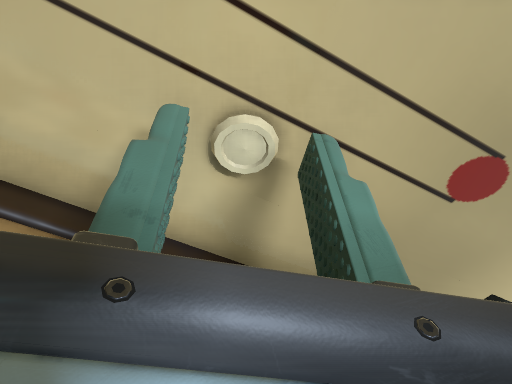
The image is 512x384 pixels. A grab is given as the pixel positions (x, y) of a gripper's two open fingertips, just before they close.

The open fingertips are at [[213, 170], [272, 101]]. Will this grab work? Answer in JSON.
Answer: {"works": true}

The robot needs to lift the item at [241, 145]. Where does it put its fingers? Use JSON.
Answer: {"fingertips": [[186, 138], [300, 141]]}

